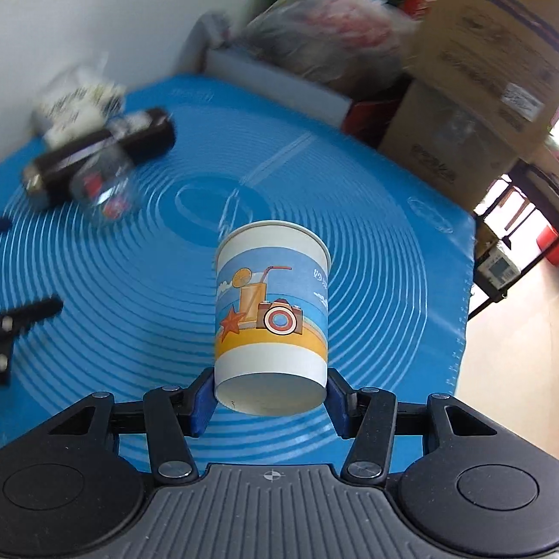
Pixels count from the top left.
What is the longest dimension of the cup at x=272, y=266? 8.7 cm
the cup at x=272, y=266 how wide 4.7 cm
